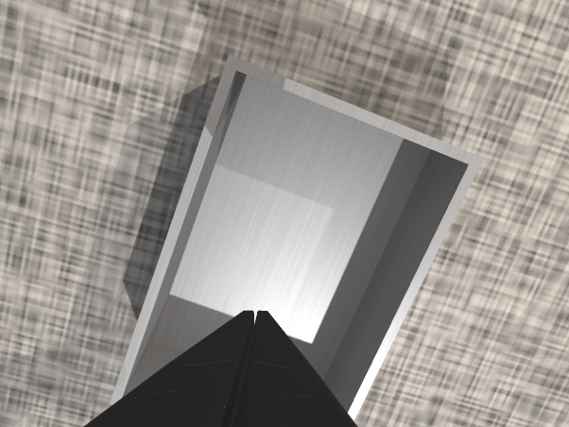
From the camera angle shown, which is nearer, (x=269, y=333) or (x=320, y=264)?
(x=269, y=333)

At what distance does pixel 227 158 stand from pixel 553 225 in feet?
0.545

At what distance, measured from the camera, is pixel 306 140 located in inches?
8.69

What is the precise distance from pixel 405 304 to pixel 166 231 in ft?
0.395

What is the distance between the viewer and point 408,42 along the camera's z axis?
8.36 inches

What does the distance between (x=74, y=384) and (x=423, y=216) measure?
20.6 centimetres

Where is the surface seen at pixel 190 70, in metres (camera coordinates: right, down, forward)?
(-0.043, -0.066, 0.216)

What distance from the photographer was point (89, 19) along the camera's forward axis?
0.211 m

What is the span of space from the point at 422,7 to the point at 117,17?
0.449 feet

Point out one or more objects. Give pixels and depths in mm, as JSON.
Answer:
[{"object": "bin", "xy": [300, 230], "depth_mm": 232}]

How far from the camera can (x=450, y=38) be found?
212 millimetres

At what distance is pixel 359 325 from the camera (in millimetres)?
229

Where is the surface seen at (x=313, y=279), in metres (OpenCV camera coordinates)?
(0.015, 0.033, 0.238)

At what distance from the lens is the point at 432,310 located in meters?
0.246

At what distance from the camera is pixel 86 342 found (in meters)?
0.251

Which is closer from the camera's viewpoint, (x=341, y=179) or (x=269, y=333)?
(x=269, y=333)

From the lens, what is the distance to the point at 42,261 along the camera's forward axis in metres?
0.240
